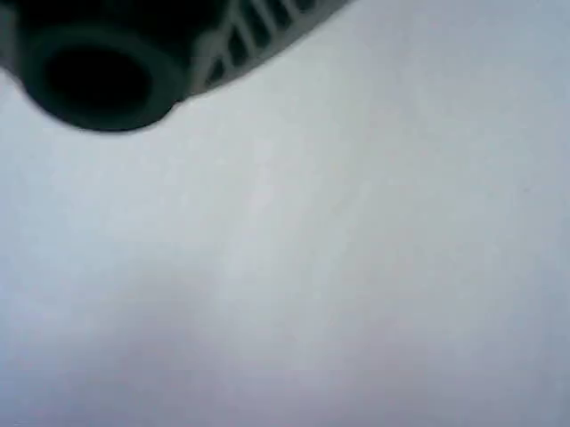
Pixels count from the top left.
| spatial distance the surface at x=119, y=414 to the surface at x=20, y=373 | 6.1 centimeters. |
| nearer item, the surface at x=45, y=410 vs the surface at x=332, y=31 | The surface at x=332, y=31. |
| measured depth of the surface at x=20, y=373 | 23.0 centimeters. |
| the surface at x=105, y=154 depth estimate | 18.5 centimeters. |
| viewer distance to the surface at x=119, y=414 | 23.7 centimeters. |
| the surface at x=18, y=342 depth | 22.3 centimeters. |
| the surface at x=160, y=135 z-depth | 18.0 centimeters. |
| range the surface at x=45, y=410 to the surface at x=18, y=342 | 4.9 centimeters. |
